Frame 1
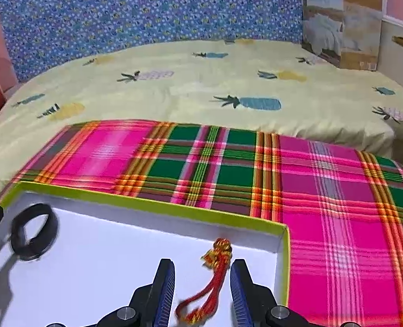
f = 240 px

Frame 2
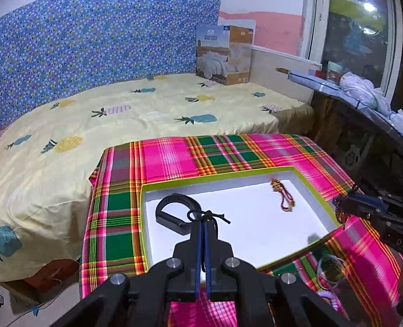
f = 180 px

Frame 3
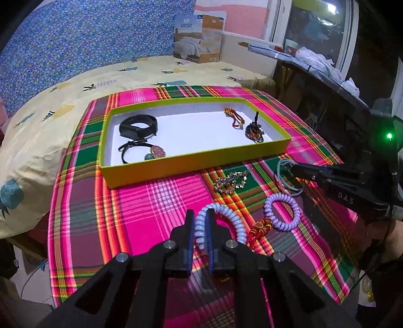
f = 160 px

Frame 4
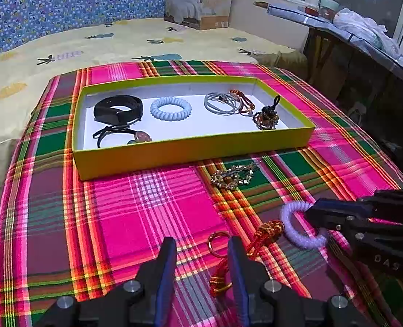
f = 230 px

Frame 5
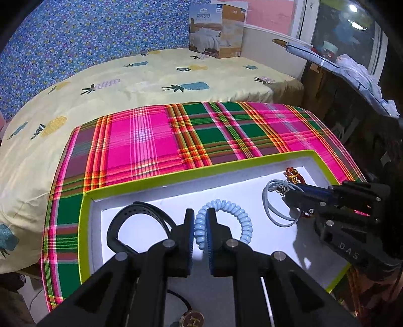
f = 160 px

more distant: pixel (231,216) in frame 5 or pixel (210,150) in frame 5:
Pixel (210,150) in frame 5
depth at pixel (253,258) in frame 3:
6.5 centimetres
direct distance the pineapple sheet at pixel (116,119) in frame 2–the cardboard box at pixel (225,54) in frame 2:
99.6 centimetres
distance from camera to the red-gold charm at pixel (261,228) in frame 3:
13.8 centimetres
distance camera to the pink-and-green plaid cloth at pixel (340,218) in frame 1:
20.2 centimetres
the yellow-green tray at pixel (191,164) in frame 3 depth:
17.6 centimetres
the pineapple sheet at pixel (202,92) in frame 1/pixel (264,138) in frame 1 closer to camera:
Pixel (264,138) in frame 1
